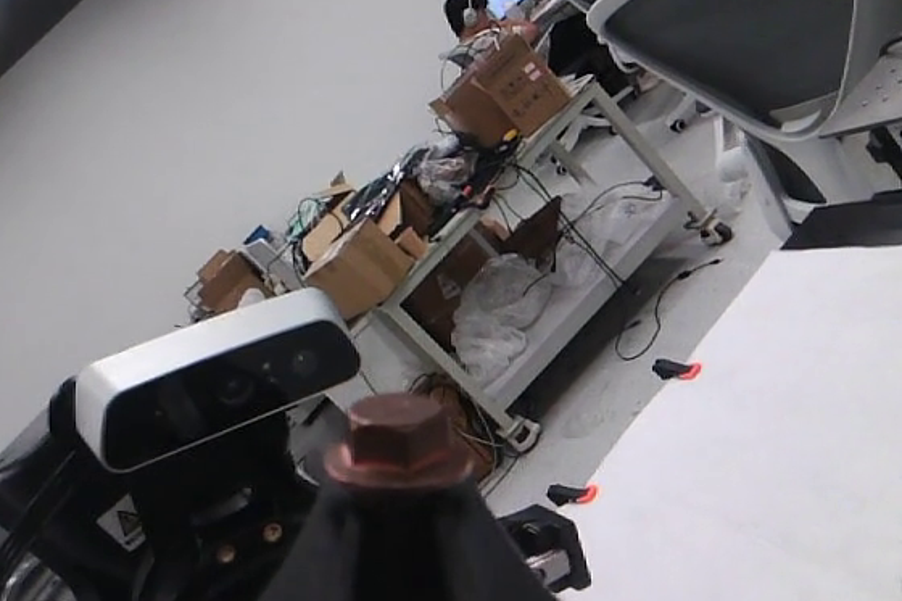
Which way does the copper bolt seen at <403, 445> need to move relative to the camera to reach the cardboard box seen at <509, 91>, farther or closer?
farther
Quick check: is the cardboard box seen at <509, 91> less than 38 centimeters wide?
Yep.
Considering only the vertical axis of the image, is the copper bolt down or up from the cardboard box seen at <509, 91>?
down
